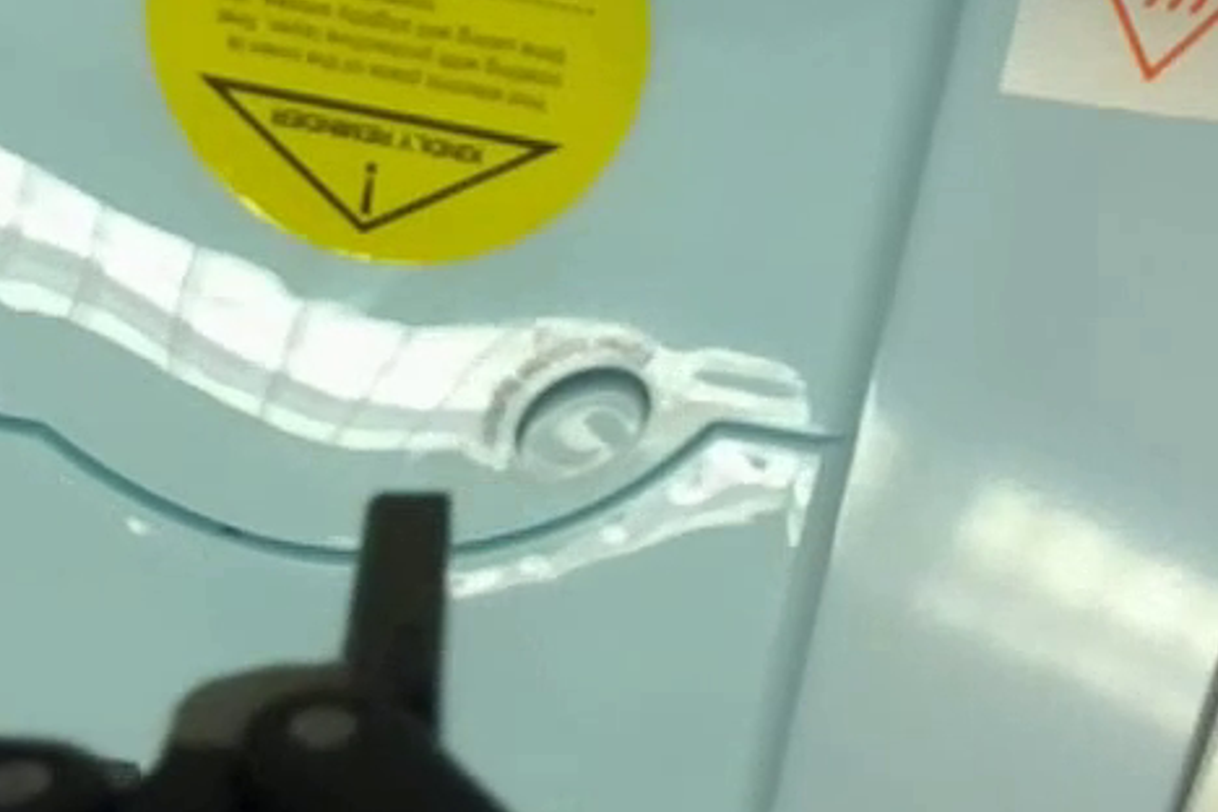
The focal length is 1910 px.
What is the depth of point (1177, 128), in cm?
24.1
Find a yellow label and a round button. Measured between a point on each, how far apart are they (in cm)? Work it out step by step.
Yellow label: at (402, 14), depth ~ 24.2 cm
Round button: at (586, 417), depth ~ 26.4 cm
Offset in the image plane ~ 5.8 cm
Depth offset = 26.4 - 24.2 = 2.2 cm
Total distance = sqrt(offset in the image plane**2 + depth offset**2) = sqrt(5.8**2 + 2.2**2) = 6.2 cm
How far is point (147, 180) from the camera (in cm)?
25.8
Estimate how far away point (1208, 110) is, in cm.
24.0
